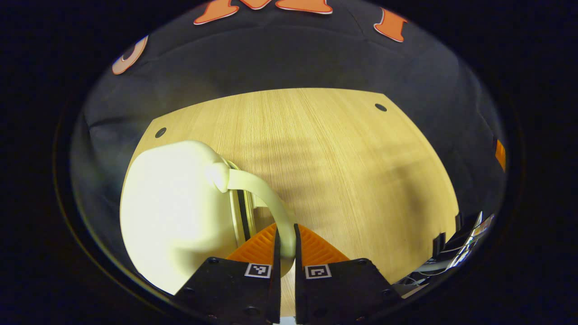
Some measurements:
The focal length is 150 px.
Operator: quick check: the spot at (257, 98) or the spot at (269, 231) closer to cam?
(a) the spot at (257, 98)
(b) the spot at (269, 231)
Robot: b
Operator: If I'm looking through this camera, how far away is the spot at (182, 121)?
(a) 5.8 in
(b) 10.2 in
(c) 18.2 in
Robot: c
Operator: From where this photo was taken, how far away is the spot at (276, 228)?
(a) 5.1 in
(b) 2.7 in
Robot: a
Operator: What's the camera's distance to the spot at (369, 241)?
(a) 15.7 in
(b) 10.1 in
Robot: b
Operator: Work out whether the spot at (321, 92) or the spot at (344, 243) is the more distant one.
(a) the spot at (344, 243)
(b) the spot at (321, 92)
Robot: b
